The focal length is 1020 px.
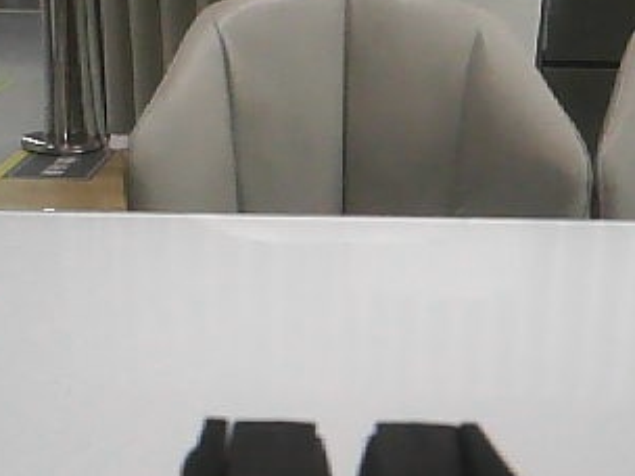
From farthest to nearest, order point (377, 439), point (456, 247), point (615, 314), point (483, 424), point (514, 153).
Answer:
point (514, 153)
point (456, 247)
point (615, 314)
point (483, 424)
point (377, 439)

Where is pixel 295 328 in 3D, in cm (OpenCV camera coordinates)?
(-1.4, 5.8, 65.7)

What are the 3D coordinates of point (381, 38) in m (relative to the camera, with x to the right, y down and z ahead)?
(0.072, -0.223, 1.150)

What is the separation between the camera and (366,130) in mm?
1155

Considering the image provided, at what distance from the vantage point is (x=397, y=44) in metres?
1.15

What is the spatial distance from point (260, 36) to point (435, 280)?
484mm

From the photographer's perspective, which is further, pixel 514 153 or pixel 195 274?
pixel 514 153

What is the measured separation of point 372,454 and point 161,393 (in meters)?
0.48

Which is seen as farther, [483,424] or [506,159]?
[506,159]

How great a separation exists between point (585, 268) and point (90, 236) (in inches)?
15.19

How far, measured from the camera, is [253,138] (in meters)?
1.12

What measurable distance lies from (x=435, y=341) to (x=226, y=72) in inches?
21.93

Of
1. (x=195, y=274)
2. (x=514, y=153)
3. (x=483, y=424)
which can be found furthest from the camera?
(x=514, y=153)

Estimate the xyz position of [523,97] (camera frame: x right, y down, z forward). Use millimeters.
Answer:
(219, -150, 1090)

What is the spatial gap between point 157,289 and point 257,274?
75 mm

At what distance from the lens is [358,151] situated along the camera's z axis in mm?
1161

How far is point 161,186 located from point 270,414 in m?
0.53

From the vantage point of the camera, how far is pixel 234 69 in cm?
111.5

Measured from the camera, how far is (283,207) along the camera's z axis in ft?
3.75

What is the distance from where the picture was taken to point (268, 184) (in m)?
1.13

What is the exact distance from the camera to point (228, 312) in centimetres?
68.1

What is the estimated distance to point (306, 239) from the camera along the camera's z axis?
2.704ft

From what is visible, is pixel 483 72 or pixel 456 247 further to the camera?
pixel 483 72
